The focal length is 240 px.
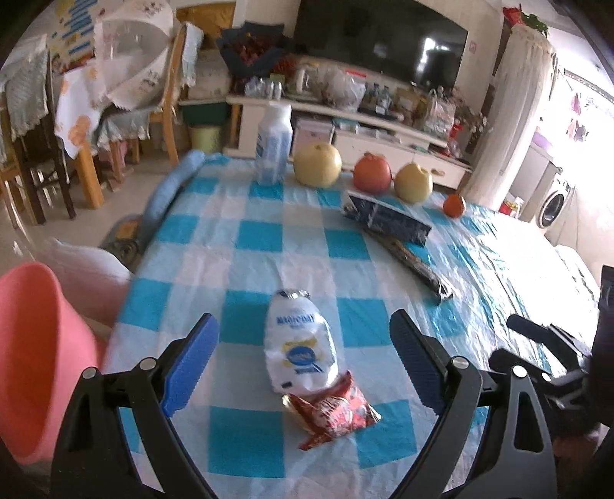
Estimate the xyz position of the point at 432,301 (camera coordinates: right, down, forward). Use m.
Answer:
(0.158, 0.063, 0.254)

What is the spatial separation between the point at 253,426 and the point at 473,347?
251 millimetres

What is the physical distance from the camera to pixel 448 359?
0.224 ft

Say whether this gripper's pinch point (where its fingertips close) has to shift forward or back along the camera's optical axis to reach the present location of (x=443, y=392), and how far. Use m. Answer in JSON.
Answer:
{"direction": "back", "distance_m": 0.072}

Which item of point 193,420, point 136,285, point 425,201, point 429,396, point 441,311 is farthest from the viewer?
point 425,201

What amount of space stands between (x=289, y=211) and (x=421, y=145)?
1482 mm

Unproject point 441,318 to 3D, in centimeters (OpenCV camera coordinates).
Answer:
(16.3, 8.0, 23.7)

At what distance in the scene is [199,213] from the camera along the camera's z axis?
0.975ft

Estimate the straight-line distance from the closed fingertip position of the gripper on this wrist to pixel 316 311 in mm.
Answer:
71

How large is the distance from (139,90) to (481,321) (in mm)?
1428

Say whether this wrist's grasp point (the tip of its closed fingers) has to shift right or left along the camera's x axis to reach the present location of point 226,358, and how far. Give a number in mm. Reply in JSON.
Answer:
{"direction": "left", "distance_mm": 62}

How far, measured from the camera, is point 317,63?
3.773 feet

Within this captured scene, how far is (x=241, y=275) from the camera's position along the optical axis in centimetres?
23.7

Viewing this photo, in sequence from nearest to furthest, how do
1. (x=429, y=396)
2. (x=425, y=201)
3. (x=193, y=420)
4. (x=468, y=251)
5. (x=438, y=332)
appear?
(x=429, y=396), (x=193, y=420), (x=438, y=332), (x=468, y=251), (x=425, y=201)

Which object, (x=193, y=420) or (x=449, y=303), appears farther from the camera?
(x=449, y=303)

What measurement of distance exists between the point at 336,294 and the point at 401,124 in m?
1.498

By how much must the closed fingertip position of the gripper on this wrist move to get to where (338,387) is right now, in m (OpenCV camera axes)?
(0.026, 0.066, 0.021)

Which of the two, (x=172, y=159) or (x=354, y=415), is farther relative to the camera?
(x=172, y=159)

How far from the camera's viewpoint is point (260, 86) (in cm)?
101.9

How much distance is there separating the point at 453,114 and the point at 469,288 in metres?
1.556

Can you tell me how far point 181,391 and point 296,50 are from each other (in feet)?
5.356

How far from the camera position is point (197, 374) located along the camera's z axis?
0.080 meters

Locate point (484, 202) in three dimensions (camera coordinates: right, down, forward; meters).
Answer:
(1.460, -0.390, 1.463)

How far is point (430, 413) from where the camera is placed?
0.504ft

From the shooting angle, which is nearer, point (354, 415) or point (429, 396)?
point (429, 396)

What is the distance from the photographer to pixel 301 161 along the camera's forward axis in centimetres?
36.7

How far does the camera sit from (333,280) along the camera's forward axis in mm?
253
